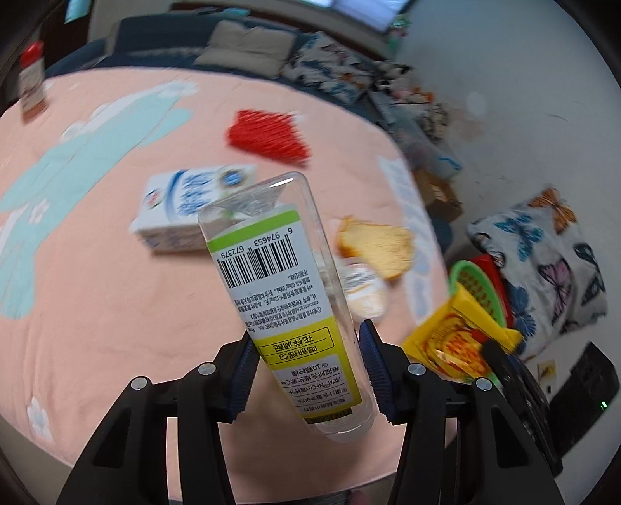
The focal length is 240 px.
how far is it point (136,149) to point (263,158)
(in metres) That's roughly 0.186m.
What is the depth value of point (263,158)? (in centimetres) It's 30.7cm away.
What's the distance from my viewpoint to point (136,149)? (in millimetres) 231mm.
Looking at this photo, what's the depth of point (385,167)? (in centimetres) It's 44.7cm away.
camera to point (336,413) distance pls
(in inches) Close to 4.1in.
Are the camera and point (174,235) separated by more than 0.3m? nope
